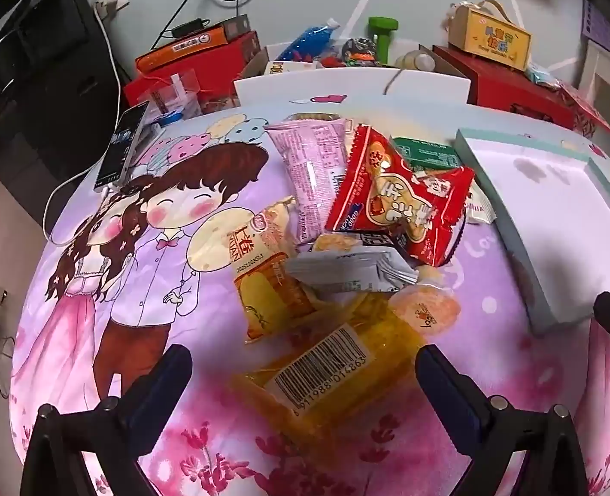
> closer one? point <126, 364> / point <416, 381>
Point <416, 381>
> Work out how far point <259, 308> is from the camera's viewpoint.
151 mm
> What is the distance between point <451, 175> and point <97, 391>, measured point to point?
314 mm
> Compute the depth of point <299, 291> in camera coordinates.
145 mm
> If I'm looking through this camera, how far away is point <451, 175>?
139 mm
> Camera-to-point <97, 391> range?
149 mm
> distance from camera to point <411, 457>?
111 mm
